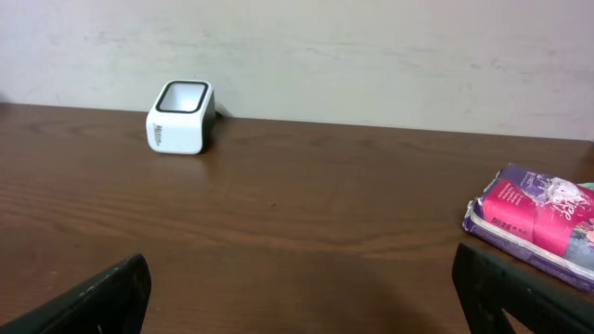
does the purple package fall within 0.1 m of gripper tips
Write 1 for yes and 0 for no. 0
